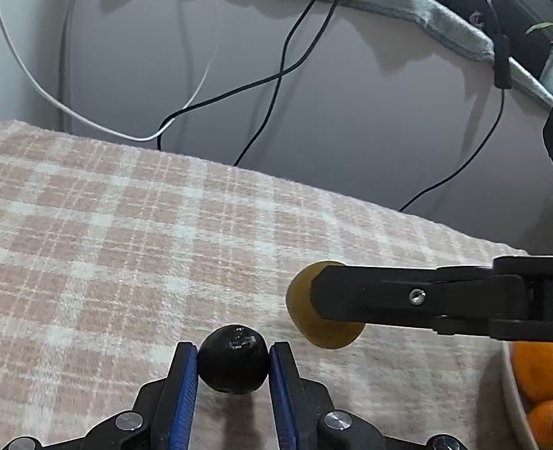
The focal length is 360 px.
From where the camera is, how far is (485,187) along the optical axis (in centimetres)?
51.5

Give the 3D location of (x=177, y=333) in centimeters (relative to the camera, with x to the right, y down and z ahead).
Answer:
(-4.5, 4.9, 15.4)

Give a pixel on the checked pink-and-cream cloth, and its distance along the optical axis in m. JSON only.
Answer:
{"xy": [78, 246], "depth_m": 0.166}

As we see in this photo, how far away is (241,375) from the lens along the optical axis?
0.112 metres

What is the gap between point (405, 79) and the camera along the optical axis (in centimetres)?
39.4

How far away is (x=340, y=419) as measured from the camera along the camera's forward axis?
0.252ft

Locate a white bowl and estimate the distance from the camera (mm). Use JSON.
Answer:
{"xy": [517, 407], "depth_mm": 150}

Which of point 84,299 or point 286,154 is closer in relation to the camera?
point 84,299

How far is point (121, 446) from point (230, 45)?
0.381m

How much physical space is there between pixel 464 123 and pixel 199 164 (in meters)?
0.381

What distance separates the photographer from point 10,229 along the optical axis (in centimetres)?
15.5

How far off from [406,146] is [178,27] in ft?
1.047

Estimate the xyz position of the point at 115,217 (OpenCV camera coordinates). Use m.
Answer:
(-0.092, -0.005, 0.191)

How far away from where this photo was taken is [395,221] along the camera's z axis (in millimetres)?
304

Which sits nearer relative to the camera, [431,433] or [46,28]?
[431,433]

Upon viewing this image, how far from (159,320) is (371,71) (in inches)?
14.35

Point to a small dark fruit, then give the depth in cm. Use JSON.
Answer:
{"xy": [232, 358], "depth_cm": 11.1}

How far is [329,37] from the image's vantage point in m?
0.357

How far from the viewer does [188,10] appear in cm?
32.1

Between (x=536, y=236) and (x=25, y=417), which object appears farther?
(x=536, y=236)
